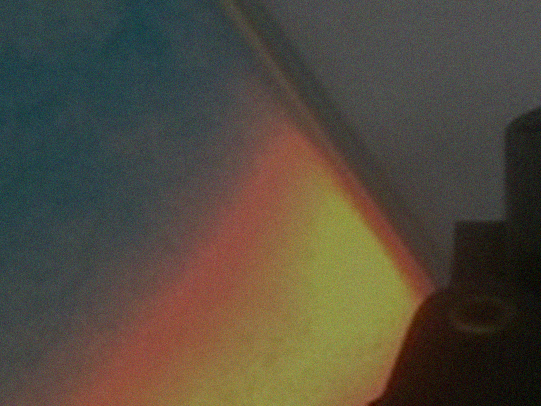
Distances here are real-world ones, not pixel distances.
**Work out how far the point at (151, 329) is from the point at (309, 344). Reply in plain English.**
Somewhere around 16 mm.

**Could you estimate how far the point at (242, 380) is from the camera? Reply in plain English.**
About 93 mm from the camera.

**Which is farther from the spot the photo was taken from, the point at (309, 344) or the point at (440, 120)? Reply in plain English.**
The point at (440, 120), I'd say.

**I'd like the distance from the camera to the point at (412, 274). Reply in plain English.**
Close to 98 mm.

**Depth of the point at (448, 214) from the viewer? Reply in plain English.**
It's 102 mm away.

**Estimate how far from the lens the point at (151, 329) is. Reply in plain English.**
The depth is 93 mm.

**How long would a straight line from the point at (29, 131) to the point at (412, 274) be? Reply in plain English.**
Roughly 43 mm.

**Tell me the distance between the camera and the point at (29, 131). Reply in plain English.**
The point at (29, 131) sits about 96 mm away.

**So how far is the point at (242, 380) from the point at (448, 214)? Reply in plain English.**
30 mm

